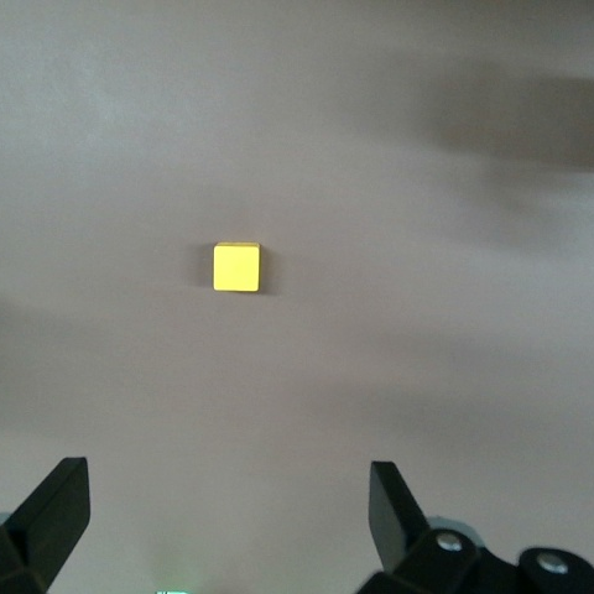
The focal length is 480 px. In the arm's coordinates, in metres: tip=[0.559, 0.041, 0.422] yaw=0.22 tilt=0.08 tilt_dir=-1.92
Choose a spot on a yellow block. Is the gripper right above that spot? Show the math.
Yellow block: pixel (235, 260)
Going straight down, the gripper lands at: (267, 284)
Error right in the picture ≈ -0.033 m
Error up in the picture ≈ 0.035 m
Picture right, in the arm's axes = (cos(yaw), sin(yaw)) = (cos(0.22), sin(0.22)) = (0.976, 0.218)
Picture up, in the arm's axes = (-sin(yaw), cos(yaw)) = (-0.218, 0.976)
Move = error right × picture right + error up × picture up = -0.033 × (0.976, 0.218) + 0.035 × (-0.218, 0.976) = (-0.040, 0.027) m
Goal = tip + move = (0.559, 0.041) + (-0.040, 0.027) = (0.519, 0.068) m
Length of the move = √((-0.040)² + 0.027²) = 0.048 m
Lined up (within 0.02 m)? 0.048 ≥ 0.02, so no
